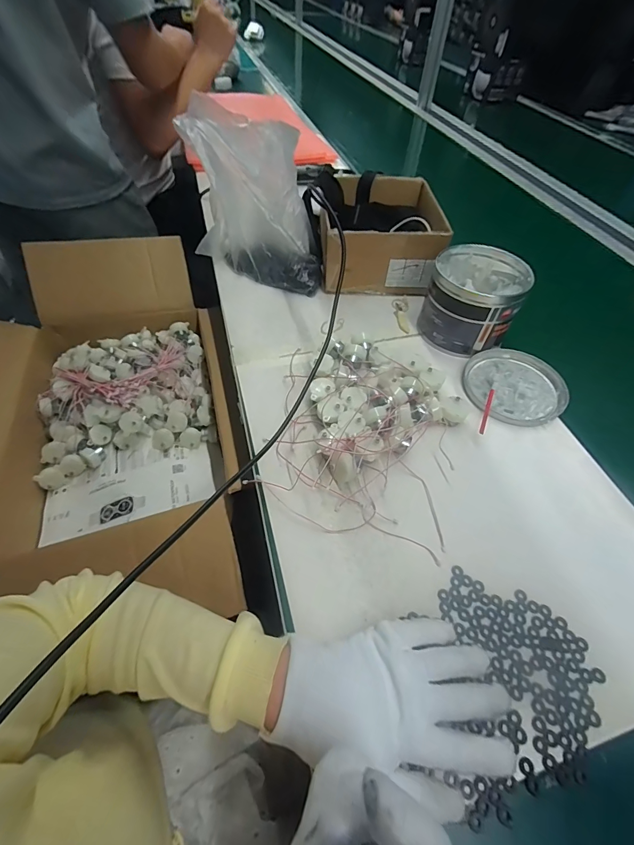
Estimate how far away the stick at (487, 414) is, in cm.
46.7
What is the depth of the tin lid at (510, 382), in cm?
51.0
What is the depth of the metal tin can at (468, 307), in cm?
54.2
